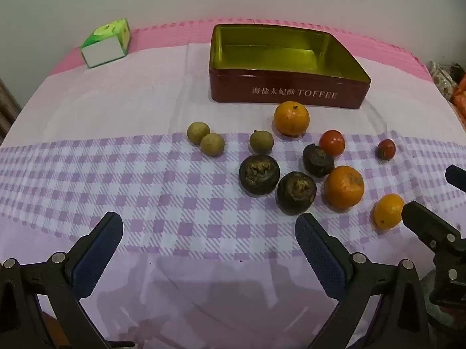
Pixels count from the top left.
Input: To get the red tomato @ (332, 143) onto the green tissue box @ (108, 42), is the required image direction down or up?
Output: up
Input: Should the green tissue box @ (108, 42) go left or right if it is to be horizontally centred in this photo?
Output: right
Input: In the photo, is the green tissue box @ (108, 42) right or left of the dark wrinkled round fruit @ (260, 174)?
Output: left
Input: Compared to the green tissue box @ (108, 42), is the red tomato @ (332, 143) more to the left or to the right in this photo?
Output: right
